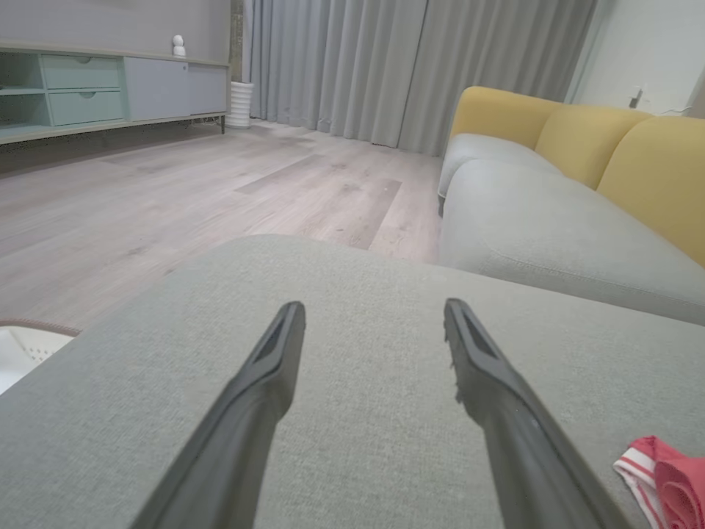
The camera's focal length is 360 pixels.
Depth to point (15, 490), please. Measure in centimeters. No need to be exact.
19 cm
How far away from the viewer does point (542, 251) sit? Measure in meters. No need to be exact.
0.67 m
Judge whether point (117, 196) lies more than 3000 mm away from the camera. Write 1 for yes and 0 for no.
0
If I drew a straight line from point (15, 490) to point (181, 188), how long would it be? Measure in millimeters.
1677 mm
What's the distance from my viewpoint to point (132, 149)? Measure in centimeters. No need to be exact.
212 cm
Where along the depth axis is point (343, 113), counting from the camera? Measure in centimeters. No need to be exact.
373 cm
